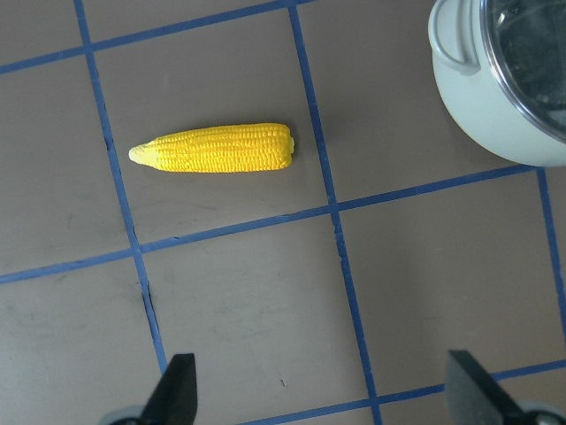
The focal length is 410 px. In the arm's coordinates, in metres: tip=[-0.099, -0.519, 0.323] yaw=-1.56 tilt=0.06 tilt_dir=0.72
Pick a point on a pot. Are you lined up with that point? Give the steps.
Pot: at (498, 49)
Spot straight below the gripper: (306, 245)
Offset right in the image ≈ 0.154 m
Offset up in the image ≈ 0.177 m
Image right, in the arm's axes = (cos(yaw), sin(yaw)) = (cos(-1.56), sin(-1.56)) = (0.011, -1.000)
Image up, in the arm's axes = (-sin(yaw), cos(yaw)) = (1.000, 0.011)
Move = offset right × image right + offset up × image up = 0.154 × (0.011, -1.000) + 0.177 × (1.000, 0.011) = (0.179, -0.152) m
Target = tip + move = (-0.099, -0.519) + (0.179, -0.152) = (0.080, -0.671) m
Length of the move = √(0.179² + (-0.152)²) = 0.235 m
Lined up (within 0.02 m)? 0.235 ≥ 0.02, so no
